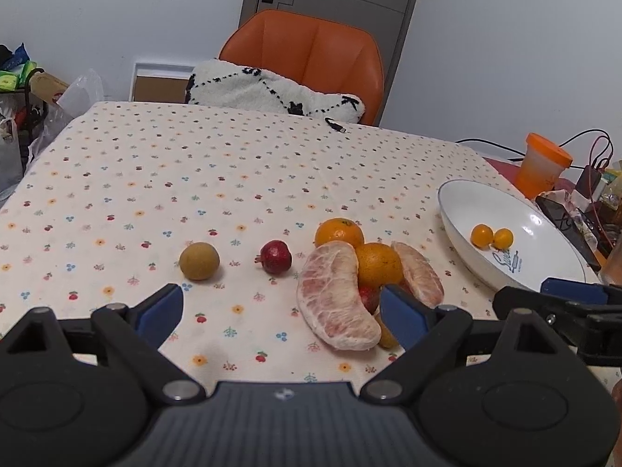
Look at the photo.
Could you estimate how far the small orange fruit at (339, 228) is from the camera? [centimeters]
The camera is 26.9 centimeters from the small orange fruit at (339, 228).

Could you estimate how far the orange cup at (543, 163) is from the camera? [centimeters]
The camera is 48.5 centimeters from the orange cup at (543, 163).

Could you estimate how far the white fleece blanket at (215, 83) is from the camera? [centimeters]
The camera is 85.2 centimeters from the white fleece blanket at (215, 83).

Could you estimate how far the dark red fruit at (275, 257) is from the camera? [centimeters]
The camera is 24.8 centimeters from the dark red fruit at (275, 257).

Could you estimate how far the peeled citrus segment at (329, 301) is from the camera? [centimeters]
The camera is 21.8 centimeters from the peeled citrus segment at (329, 301).

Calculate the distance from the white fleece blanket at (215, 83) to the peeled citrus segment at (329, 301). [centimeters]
They're about 76.9 centimeters apart.

